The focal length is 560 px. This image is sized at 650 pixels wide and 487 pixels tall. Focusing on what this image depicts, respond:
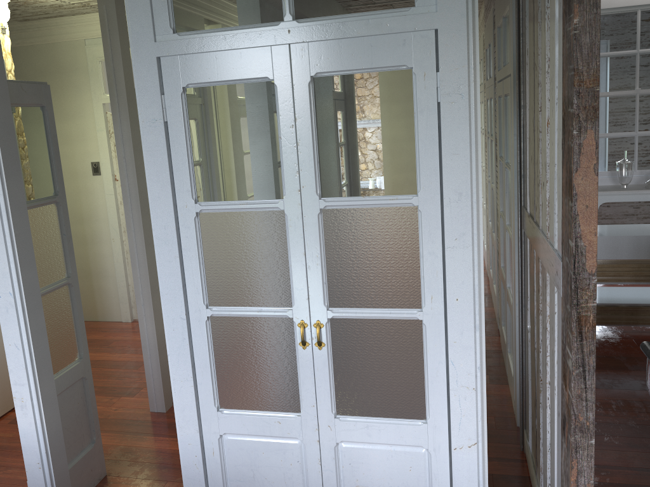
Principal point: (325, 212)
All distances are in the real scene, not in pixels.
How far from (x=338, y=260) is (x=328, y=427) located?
0.69m

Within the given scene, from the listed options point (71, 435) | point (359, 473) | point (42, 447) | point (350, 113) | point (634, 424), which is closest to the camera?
point (350, 113)

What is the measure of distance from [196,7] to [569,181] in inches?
56.5

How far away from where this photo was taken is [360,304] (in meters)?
2.14

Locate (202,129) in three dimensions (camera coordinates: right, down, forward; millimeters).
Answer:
(-472, -317, 2158)

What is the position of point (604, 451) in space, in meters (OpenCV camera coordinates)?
(1.54, 1.32, 3.09)

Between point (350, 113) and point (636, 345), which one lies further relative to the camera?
point (636, 345)

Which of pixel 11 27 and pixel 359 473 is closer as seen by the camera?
pixel 359 473

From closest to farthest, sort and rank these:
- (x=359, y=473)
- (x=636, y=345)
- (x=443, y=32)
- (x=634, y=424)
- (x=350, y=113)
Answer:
1. (x=443, y=32)
2. (x=350, y=113)
3. (x=359, y=473)
4. (x=634, y=424)
5. (x=636, y=345)

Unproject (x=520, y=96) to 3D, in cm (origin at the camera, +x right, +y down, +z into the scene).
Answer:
(98, -58, 282)

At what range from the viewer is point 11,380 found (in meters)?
2.55

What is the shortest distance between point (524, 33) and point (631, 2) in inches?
90.4

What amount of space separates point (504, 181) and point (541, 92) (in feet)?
5.37

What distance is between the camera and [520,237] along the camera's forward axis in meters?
2.94

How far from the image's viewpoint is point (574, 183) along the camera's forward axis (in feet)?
5.33

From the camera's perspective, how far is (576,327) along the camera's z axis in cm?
170

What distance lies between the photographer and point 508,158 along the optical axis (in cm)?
362

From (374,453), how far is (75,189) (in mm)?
4428

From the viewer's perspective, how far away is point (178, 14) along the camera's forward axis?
6.89 feet

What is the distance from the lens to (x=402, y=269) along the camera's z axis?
2083 millimetres

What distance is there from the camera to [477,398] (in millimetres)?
2093

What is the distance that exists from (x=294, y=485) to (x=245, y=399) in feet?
1.37

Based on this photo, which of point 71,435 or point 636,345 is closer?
point 71,435
